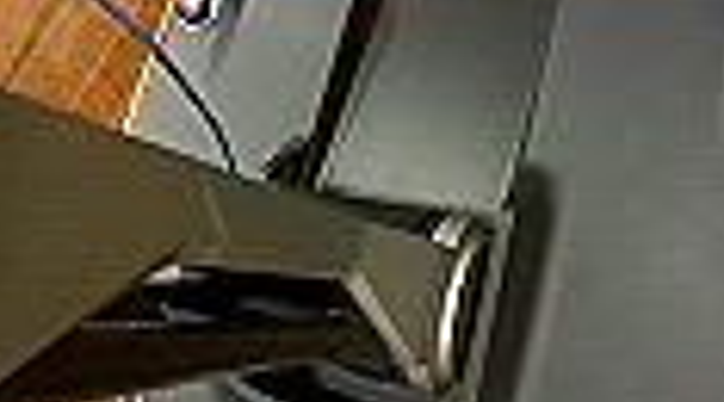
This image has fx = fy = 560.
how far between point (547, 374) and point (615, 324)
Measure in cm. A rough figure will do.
It's about 6 centimeters.
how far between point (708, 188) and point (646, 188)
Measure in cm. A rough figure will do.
It's about 4 centimeters.
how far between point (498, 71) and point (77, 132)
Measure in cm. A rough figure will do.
It's about 38 centimeters.
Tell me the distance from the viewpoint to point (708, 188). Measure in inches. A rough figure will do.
Depth: 14 inches.
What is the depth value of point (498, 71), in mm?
I'd say 472 millimeters.
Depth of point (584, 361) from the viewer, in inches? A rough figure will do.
Looks like 14 inches.
